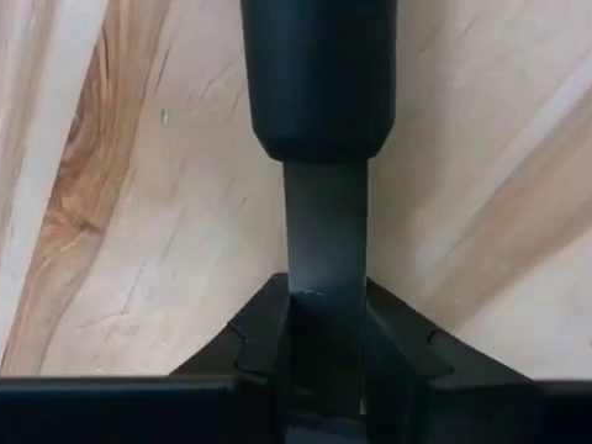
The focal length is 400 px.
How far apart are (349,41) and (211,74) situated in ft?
0.110

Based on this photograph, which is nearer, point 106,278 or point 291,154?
point 291,154

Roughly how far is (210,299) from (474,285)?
7.7 centimetres

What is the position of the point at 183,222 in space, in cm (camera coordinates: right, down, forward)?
(-3.0, 0.0, 10.6)

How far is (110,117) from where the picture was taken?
91 millimetres

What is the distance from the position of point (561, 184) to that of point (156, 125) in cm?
9.9

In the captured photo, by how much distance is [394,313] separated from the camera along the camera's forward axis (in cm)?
7.9

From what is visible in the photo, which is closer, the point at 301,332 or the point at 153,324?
the point at 301,332

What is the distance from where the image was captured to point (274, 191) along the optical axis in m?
0.101

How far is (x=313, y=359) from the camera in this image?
91mm

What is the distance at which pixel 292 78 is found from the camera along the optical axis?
70 millimetres

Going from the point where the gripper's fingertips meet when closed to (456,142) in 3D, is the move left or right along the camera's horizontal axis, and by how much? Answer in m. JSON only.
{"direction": "right", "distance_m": 0.031}

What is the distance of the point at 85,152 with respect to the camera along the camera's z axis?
95mm

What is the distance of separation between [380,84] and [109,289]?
0.315 ft

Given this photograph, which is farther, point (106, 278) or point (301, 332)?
point (106, 278)

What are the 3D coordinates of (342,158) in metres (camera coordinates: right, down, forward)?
(0.009, -0.012, 0.077)

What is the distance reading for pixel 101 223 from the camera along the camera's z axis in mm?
106

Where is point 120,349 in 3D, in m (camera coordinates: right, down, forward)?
(-0.060, 0.043, 0.132)

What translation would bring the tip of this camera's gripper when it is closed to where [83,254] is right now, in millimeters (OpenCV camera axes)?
(-67, -11, 2)

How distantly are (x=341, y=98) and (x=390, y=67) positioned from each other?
11mm

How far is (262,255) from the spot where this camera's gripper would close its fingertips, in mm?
19

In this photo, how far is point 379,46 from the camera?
6.9 centimetres

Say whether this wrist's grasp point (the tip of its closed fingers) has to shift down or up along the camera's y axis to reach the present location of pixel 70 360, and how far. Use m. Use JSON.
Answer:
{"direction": "down", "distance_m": 0.029}

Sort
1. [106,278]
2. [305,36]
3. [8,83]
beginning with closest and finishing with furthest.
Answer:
[305,36], [8,83], [106,278]

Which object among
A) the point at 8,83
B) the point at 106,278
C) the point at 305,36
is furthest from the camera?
the point at 106,278

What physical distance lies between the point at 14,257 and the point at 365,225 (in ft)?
0.331

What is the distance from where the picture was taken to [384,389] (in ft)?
0.231
